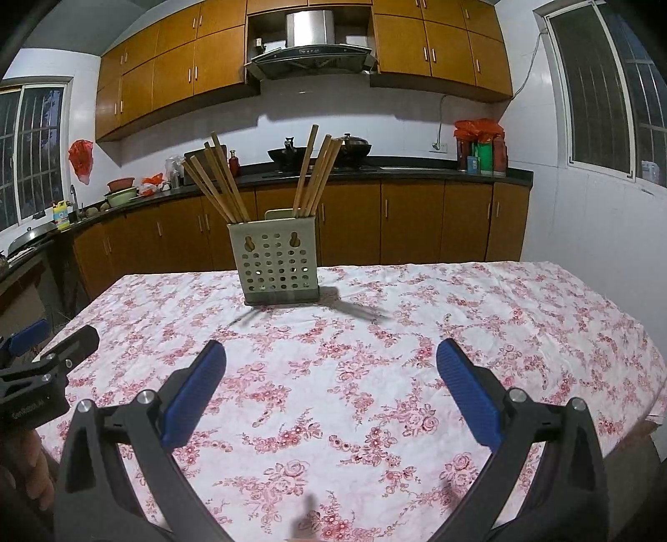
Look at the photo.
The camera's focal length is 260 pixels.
### So how far away from us is the pale perforated utensil holder @ column 278, row 264 in this picture?
A. 0.40m
B. 0.74m
A.

### How far into the scene is the table @ column 521, row 317, counting from the camera?
A. 0.34m
B. 0.06m
C. 0.19m
D. 0.11m
A.

### For the log: distance between the spot at pixel column 513, row 199 and the table @ column 521, row 317?
A. 0.36m
B. 1.62m
C. 0.77m
B.

### how far away is the spot at pixel column 502, row 342 from the camera in this shot
A. 0.41m
B. 0.30m
C. 0.58m
D. 0.21m
B.

### Looking from the camera, how much further away is the spot at pixel column 498, row 87 than the spot at pixel column 485, row 460?
A. 1.78m
B. 1.13m
B.

### If you measured straight from the spot at pixel column 498, row 87 to the pale perforated utensil holder @ column 278, row 264 with a ruler, what would you get?
A. 0.89m
B. 1.40m
C. 2.18m
C.

### Between the spot at pixel column 269, row 198 and the spot at pixel column 446, row 193, how far is it?
A. 1.82m
B. 2.95m
C. 1.12m
C.

